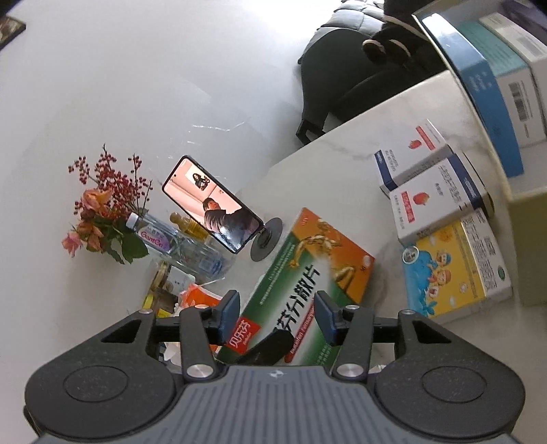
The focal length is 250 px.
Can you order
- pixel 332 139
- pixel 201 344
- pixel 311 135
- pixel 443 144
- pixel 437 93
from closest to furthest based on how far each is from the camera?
pixel 201 344, pixel 443 144, pixel 437 93, pixel 332 139, pixel 311 135

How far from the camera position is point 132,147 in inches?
24.70

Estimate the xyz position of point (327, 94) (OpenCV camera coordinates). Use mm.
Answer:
(225, -611, 965)

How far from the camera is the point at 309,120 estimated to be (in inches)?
38.93

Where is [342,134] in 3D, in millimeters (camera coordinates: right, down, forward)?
(120, -185, 426)

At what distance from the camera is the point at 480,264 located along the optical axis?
0.420 feet

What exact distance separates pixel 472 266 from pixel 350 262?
0.10 metres

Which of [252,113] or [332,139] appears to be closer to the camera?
[332,139]

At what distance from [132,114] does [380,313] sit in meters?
0.81

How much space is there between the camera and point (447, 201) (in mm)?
165

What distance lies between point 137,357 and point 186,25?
1.23 metres

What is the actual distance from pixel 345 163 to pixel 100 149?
0.65 meters

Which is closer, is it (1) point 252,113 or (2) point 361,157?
(2) point 361,157

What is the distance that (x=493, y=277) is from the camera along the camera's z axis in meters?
0.12

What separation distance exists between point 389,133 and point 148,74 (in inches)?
31.77

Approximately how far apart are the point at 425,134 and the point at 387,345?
0.675 ft

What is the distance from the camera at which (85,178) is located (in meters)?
0.46

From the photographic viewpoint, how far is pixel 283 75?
3.355ft

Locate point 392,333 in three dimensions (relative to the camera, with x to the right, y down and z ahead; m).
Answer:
(0.044, 0.037, 0.085)

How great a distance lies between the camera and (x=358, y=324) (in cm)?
8.3

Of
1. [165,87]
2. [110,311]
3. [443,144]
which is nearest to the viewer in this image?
[443,144]

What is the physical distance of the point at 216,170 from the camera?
77.8 cm

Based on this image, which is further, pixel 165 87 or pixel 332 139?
pixel 165 87
